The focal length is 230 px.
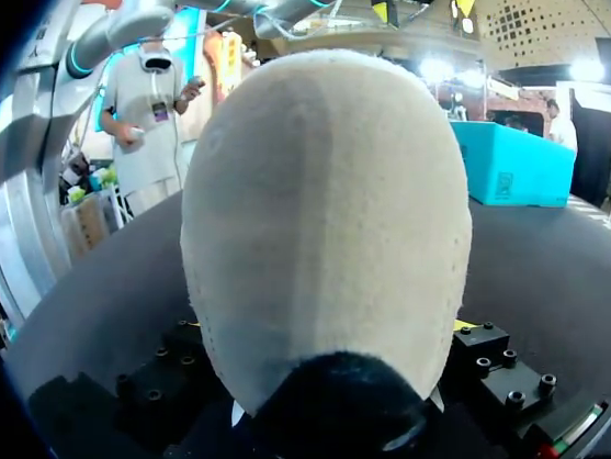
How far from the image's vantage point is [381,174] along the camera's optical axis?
0.132ft

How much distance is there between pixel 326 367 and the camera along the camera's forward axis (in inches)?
1.68

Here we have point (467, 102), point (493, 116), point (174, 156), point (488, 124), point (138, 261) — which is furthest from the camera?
point (467, 102)

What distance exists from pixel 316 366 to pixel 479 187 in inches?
16.07

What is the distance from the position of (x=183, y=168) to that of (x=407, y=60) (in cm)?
534.4

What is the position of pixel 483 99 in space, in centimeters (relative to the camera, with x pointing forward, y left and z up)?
(324.0, -365.7, 284.1)

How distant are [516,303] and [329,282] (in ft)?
0.56

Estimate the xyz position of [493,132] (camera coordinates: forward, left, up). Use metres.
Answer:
(0.250, -0.289, 0.157)

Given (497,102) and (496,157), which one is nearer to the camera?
(496,157)

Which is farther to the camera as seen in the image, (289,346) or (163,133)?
(163,133)

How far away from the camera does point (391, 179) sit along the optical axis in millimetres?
40

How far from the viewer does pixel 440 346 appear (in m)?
0.05

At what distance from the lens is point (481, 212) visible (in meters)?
0.27

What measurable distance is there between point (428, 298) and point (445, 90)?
559.2cm

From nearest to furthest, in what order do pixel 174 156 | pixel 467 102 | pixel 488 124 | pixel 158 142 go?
1. pixel 488 124
2. pixel 158 142
3. pixel 174 156
4. pixel 467 102

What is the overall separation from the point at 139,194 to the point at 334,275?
1079 millimetres

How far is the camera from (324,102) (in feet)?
0.12

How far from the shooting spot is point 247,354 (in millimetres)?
49

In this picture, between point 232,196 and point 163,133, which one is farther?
point 163,133

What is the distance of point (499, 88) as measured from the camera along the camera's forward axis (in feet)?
9.64

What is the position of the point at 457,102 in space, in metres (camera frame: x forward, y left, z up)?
(3.089, -2.707, 2.377)

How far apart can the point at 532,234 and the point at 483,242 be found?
10.5 centimetres

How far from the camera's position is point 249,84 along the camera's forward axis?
4.2 centimetres
